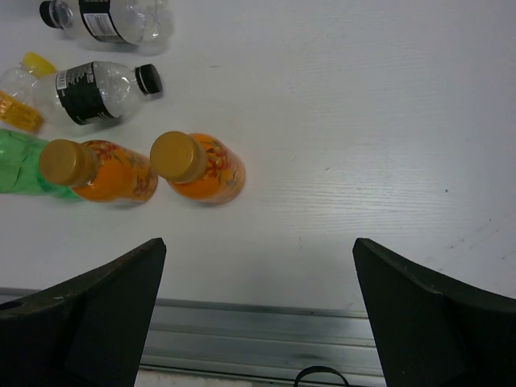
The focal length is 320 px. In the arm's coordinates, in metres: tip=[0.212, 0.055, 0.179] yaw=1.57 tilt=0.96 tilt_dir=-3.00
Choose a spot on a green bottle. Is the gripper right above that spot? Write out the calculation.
Green bottle: pixel (20, 149)
Where the gripper would land: (296, 236)
Offset right in the image ≈ -0.238 m
Offset up in the image ≈ 0.083 m
Image right, in the arm's axes = (cos(yaw), sin(yaw)) = (cos(1.57), sin(1.57)) = (0.001, 1.000)
Image up, in the arm's axes = (-sin(yaw), cos(yaw)) = (-1.000, 0.001)
Move = offset right × image right + offset up × image up = -0.238 × (0.001, 1.000) + 0.083 × (-1.000, 0.001) = (-0.083, -0.238) m
Target = tip + move = (0.212, 0.055) + (-0.083, -0.238) = (0.129, -0.183) m
Distance to move = √((-0.083)² + (-0.238)²) = 0.252 m
Lined up (within 0.02 m)? 0.252 ≥ 0.02, so no
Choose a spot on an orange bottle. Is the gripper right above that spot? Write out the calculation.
Orange bottle: pixel (205, 172)
Where the gripper would land: (296, 236)
Offset right in the image ≈ -0.066 m
Offset up in the image ≈ 0.056 m
Image right, in the arm's axes = (cos(yaw), sin(yaw)) = (cos(1.57), sin(1.57)) = (0.001, 1.000)
Image up, in the arm's axes = (-sin(yaw), cos(yaw)) = (-1.000, 0.001)
Move = offset right × image right + offset up × image up = -0.066 × (0.001, 1.000) + 0.056 × (-1.000, 0.001) = (-0.056, -0.066) m
Target = tip + move = (0.212, 0.055) + (-0.056, -0.066) = (0.156, -0.011) m
Distance to move = √((-0.056)² + (-0.066)²) = 0.087 m
Lined up (within 0.02 m)? 0.087 ≥ 0.02, so no
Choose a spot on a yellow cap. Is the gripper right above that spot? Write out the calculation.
Yellow cap: pixel (67, 163)
Where the gripper would land: (296, 236)
Offset right in the image ≈ -0.177 m
Offset up in the image ≈ 0.065 m
Image right, in the arm's axes = (cos(yaw), sin(yaw)) = (cos(1.57), sin(1.57)) = (0.001, 1.000)
Image up, in the arm's axes = (-sin(yaw), cos(yaw)) = (-1.000, 0.001)
Move = offset right × image right + offset up × image up = -0.177 × (0.001, 1.000) + 0.065 × (-1.000, 0.001) = (-0.065, -0.177) m
Target = tip + move = (0.212, 0.055) + (-0.065, -0.177) = (0.147, -0.122) m
Distance to move = √((-0.065)² + (-0.177)²) = 0.189 m
Lined up (within 0.02 m)? 0.189 ≥ 0.02, so no
